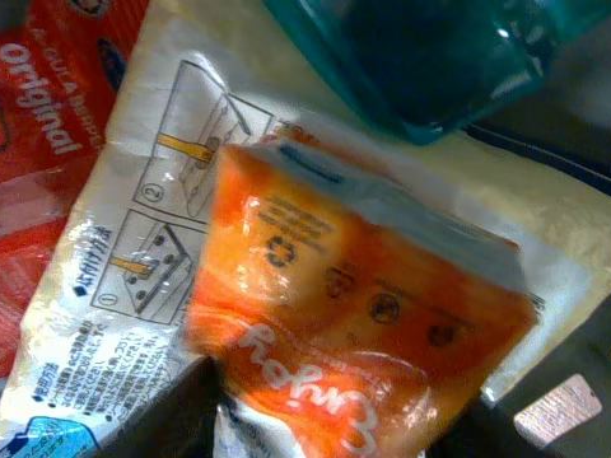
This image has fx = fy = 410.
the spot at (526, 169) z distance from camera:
9 cm.
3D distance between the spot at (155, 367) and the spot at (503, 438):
9 cm.
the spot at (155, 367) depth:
11 cm.
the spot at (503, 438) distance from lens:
6 cm.
